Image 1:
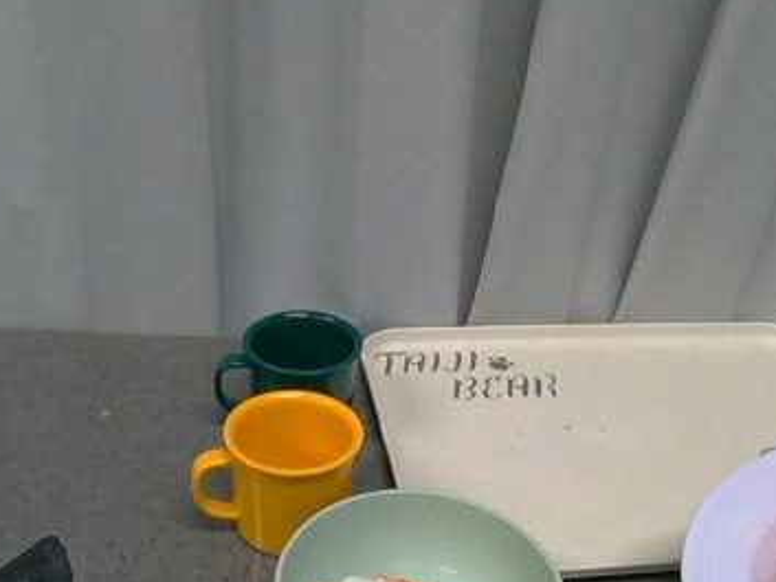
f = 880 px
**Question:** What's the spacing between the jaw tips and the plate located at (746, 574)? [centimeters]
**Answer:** 32.5 cm

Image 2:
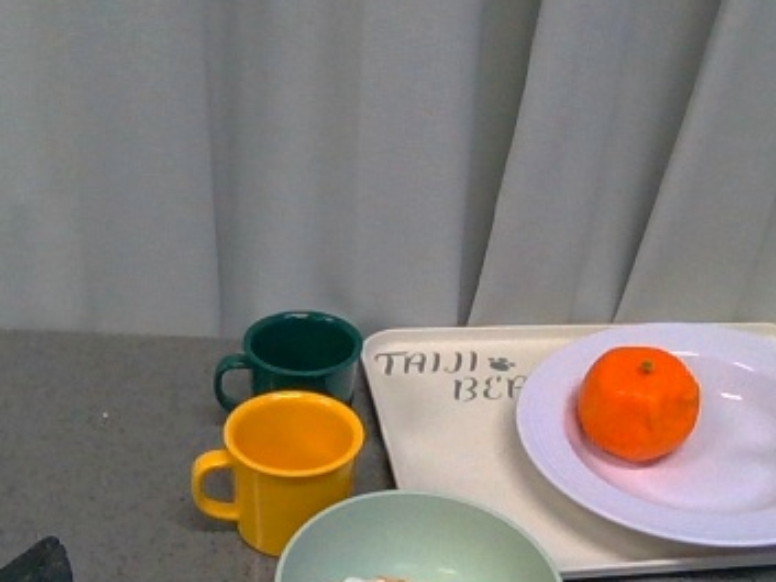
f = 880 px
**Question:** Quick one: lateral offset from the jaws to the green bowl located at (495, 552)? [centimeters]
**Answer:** 6.4 cm right

